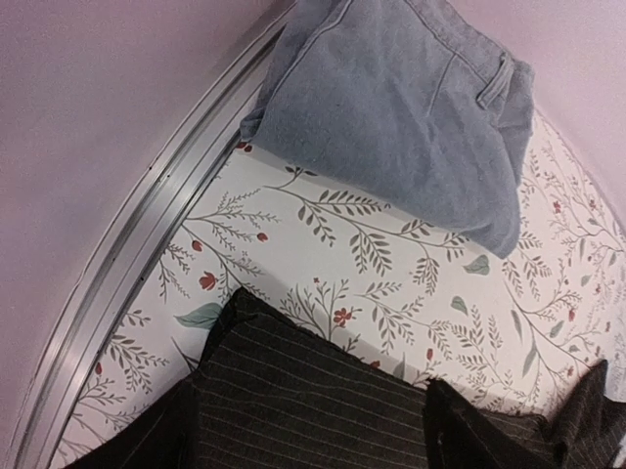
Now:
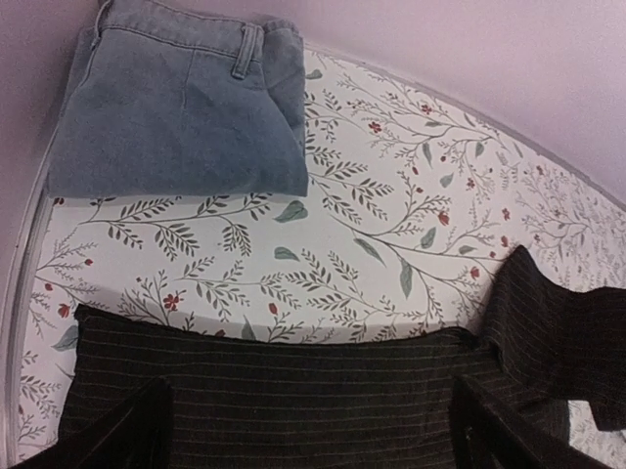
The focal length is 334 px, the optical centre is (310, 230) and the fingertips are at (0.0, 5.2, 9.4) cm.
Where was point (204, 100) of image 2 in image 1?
[454, 117]
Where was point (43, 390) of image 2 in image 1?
[141, 360]
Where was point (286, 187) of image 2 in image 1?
[496, 246]
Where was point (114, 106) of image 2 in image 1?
[365, 75]
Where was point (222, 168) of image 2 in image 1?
[461, 206]
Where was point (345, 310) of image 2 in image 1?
[480, 374]
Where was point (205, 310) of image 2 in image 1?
[372, 336]
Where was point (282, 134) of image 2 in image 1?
[512, 191]
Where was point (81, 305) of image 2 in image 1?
[241, 288]
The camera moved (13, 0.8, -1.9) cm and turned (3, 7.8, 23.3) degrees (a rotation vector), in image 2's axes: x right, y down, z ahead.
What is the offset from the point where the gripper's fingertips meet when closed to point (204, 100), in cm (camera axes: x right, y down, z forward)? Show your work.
Match in image 1: (454, 117)
Lens distortion: too large to triangulate
Estimated depth ≈ 26.5 cm
Right of the camera ≈ -9.1 cm
Down from the camera ≈ -11.3 cm
Offset = (right, down, depth) − fingertips = (-9.1, -11.3, 26.5) − (0.0, 5.2, 9.4) = (-9.1, -16.5, 17.1) cm
Between the fingers? no
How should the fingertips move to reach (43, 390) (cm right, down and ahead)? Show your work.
Match in image 1: (141, 360)
Lens distortion: too large to triangulate
Estimated depth ≈ 19.5 cm
Right of the camera ≈ -22.4 cm
Down from the camera ≈ 13.4 cm
Offset = (right, down, depth) − fingertips = (-22.4, 13.4, 19.5) − (0.0, 5.2, 9.4) = (-22.4, 8.2, 10.1) cm
Between the fingers? no
